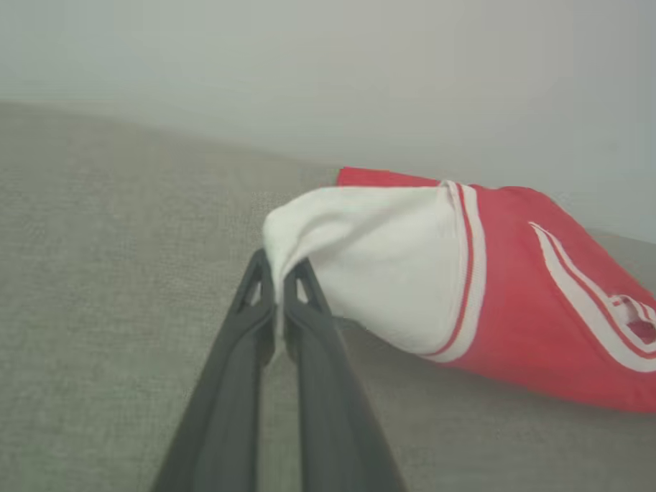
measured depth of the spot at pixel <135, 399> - 15.8 centimetres
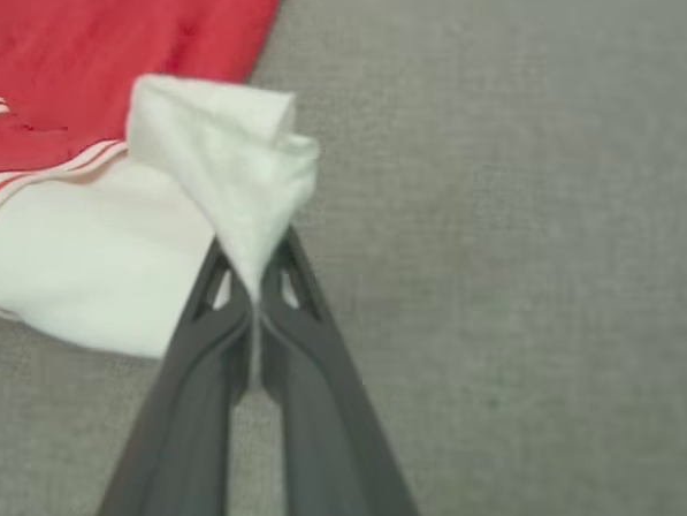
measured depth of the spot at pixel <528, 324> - 20.6 centimetres
